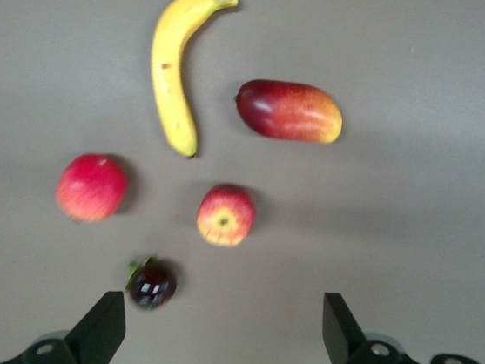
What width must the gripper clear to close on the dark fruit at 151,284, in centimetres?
Around 5.8 cm
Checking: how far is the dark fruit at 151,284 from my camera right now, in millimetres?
Around 418 mm
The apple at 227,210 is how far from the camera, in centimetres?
Around 37.7 cm
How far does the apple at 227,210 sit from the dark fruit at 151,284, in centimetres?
Around 14.2 cm
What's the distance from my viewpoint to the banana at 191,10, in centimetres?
Around 36.7 cm
